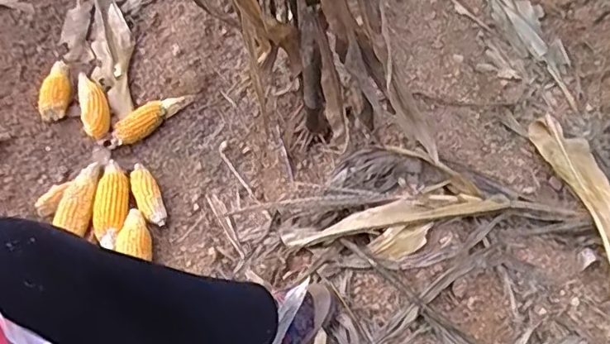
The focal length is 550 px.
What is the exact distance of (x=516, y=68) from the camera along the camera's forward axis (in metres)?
1.029

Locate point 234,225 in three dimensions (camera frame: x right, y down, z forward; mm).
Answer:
(-107, 80, 830)

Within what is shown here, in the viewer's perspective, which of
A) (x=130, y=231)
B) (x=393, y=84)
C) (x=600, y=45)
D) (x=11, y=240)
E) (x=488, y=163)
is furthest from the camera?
(x=600, y=45)

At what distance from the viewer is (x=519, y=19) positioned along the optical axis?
1097 mm

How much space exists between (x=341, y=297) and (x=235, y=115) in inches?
14.68

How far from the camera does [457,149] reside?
35.56 inches

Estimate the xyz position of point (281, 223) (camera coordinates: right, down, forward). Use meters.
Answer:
(-0.034, 0.075, 0.802)

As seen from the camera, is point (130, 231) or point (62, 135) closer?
point (130, 231)

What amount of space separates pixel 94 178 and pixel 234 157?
0.224 meters

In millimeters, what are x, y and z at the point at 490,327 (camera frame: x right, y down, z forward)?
(241, 202, 716)

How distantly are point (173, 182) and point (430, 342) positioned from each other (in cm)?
47.0

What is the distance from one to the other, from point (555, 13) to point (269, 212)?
0.709 meters

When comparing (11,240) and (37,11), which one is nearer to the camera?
(11,240)

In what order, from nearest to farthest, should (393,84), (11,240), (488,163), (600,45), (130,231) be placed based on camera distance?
(11,240) < (393,84) < (130,231) < (488,163) < (600,45)

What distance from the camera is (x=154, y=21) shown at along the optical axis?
1098 mm

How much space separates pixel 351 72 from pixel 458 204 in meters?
0.241

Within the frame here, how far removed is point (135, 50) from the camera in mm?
1062

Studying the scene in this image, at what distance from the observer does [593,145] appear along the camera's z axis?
0.927 meters

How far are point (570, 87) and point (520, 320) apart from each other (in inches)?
19.18

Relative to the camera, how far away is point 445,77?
0.987 metres

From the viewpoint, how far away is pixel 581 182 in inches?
34.20

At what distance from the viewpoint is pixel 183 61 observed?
3.267 feet

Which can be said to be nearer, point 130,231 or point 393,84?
point 393,84
